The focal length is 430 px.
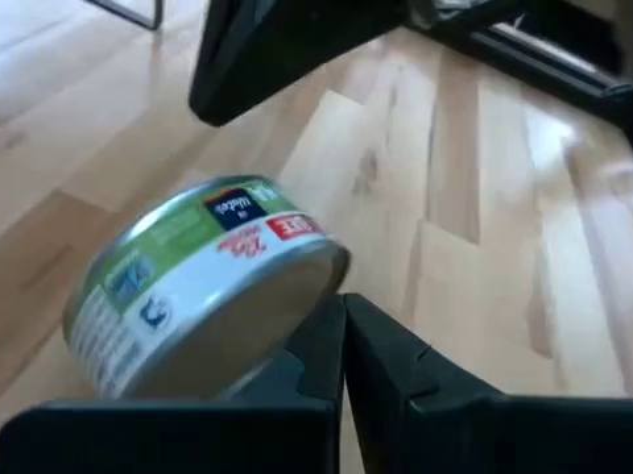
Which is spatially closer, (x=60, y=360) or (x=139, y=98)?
(x=60, y=360)

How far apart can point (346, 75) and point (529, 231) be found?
190mm

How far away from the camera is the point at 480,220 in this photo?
289 millimetres

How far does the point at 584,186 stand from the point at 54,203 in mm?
395

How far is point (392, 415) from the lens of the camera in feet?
0.213

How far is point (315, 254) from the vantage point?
112 mm

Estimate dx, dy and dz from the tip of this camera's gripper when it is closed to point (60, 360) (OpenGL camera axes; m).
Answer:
(-0.100, -0.024, -0.040)

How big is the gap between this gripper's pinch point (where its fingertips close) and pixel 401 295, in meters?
0.120

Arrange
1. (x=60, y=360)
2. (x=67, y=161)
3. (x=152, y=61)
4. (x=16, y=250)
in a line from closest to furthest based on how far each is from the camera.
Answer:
(x=60, y=360)
(x=16, y=250)
(x=67, y=161)
(x=152, y=61)

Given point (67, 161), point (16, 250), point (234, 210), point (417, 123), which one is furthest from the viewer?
point (417, 123)

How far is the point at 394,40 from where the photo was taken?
17.50 inches

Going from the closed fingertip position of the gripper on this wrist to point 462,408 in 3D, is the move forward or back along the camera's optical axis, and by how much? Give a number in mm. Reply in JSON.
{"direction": "back", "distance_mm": 66}

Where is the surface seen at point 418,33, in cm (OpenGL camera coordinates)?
(11.4, 22.7, -47.9)

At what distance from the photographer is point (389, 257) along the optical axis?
238 millimetres

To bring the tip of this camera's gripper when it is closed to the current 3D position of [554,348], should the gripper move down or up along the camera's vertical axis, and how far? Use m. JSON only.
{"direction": "down", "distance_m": 0.041}

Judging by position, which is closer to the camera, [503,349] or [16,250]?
[16,250]

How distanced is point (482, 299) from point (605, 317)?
3.58 inches

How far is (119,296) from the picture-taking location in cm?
9.8

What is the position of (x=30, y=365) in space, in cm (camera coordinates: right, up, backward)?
(-10.0, -4.5, -14.6)

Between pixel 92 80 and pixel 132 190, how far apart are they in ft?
0.303

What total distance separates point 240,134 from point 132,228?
17.1cm

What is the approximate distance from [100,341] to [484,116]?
386mm

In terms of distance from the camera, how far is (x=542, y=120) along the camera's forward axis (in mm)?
435

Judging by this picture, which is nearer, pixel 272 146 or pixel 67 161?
pixel 67 161

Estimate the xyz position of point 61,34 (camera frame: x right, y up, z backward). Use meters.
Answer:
(-0.164, 0.130, -0.269)

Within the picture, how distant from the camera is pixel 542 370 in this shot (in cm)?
22.1

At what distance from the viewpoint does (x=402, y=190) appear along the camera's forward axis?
0.282 m
